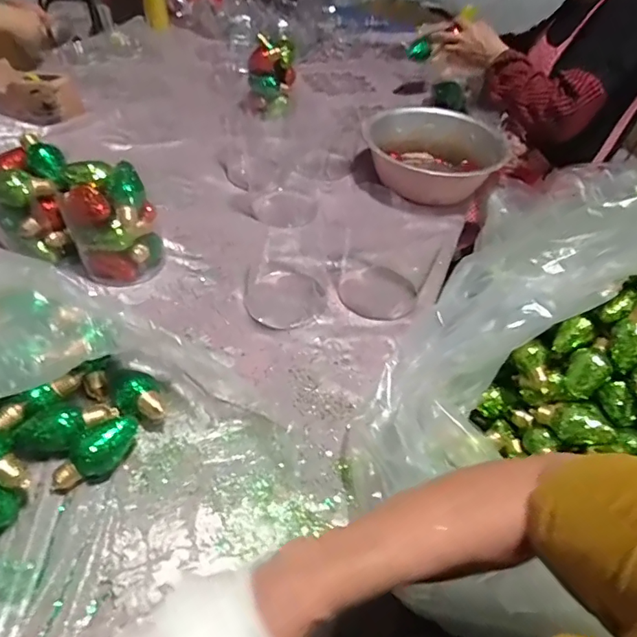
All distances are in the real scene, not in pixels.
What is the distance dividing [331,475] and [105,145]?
87.4 centimetres

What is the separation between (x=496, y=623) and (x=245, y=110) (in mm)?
1190

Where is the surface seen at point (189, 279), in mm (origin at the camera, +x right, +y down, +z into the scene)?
(-204, -62, 763)

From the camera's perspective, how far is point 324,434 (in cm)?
58.7

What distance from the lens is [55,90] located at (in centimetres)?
99.7

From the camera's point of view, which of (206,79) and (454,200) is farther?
(206,79)

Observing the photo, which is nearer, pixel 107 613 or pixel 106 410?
pixel 107 613

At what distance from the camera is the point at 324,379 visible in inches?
25.29

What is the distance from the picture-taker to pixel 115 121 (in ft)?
3.645

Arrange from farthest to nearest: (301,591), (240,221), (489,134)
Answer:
(489,134) > (240,221) > (301,591)

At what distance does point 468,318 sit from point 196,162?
72.0 centimetres

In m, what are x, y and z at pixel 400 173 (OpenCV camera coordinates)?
(0.164, -0.291, 0.965)

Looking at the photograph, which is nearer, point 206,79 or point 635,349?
point 635,349

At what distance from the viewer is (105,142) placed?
1045 mm

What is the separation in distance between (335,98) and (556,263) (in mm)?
887

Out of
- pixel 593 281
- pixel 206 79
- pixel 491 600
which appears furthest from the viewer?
pixel 206 79

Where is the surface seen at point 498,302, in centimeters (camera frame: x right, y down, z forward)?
(22.0, -1.9, 58.8)

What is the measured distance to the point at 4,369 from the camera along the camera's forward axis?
447mm

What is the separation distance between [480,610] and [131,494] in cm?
36.0

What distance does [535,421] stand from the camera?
70.1 cm

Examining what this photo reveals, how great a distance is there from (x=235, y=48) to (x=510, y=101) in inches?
38.15

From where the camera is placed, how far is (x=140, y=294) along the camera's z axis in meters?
0.740

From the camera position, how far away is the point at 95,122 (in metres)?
1.092
